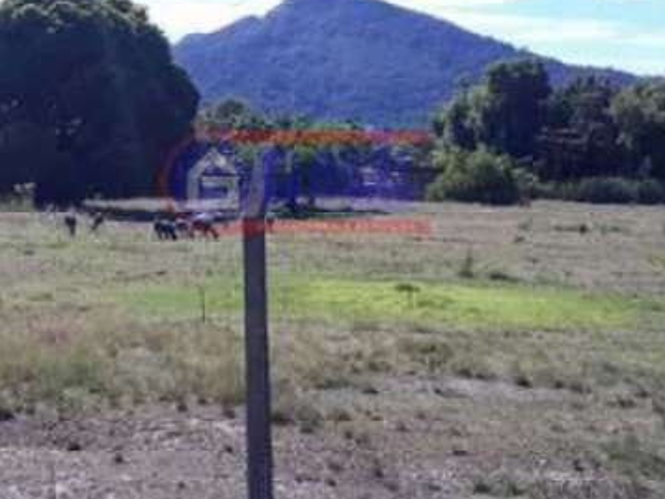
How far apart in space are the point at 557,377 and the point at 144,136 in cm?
4217

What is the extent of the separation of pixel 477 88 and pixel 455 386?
221 ft

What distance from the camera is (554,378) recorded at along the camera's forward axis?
41.0 ft

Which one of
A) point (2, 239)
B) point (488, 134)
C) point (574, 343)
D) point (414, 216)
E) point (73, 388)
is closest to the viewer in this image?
point (73, 388)

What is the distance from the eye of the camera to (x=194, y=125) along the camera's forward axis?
55901mm

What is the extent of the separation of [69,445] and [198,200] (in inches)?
1606

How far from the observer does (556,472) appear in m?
8.40

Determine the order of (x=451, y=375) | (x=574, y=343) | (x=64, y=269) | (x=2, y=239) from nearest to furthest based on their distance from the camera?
(x=451, y=375)
(x=574, y=343)
(x=64, y=269)
(x=2, y=239)

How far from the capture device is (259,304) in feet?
17.4

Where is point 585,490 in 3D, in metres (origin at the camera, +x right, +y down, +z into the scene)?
(1.63, 1.55, 7.63)

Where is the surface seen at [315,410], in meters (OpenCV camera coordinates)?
(-0.15, 1.37, 10.02)

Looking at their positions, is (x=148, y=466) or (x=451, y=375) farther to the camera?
(x=451, y=375)

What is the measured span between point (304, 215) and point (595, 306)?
27028 millimetres

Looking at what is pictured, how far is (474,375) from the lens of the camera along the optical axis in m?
12.8

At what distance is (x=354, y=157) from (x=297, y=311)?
126 feet

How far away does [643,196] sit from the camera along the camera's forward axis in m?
67.7

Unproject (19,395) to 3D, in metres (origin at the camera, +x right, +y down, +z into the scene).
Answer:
(-2.73, 1.28, 10.15)

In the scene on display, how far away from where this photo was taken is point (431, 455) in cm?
879

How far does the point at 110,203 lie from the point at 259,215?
47186 millimetres

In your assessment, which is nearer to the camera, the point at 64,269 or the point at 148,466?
the point at 148,466

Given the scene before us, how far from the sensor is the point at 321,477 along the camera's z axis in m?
7.90

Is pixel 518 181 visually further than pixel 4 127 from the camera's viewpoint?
Yes

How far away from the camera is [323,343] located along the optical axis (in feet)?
47.6
